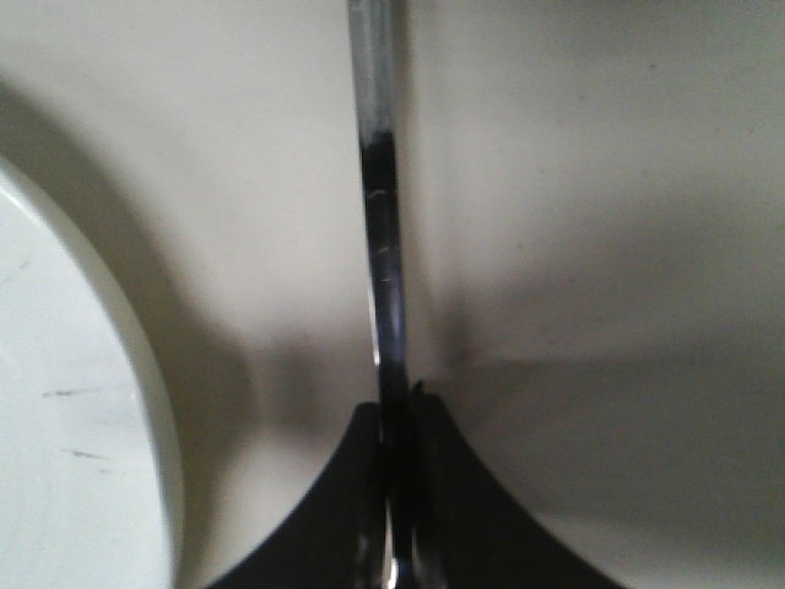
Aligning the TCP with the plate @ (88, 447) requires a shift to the left.
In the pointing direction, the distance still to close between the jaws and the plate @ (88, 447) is 17 mm.
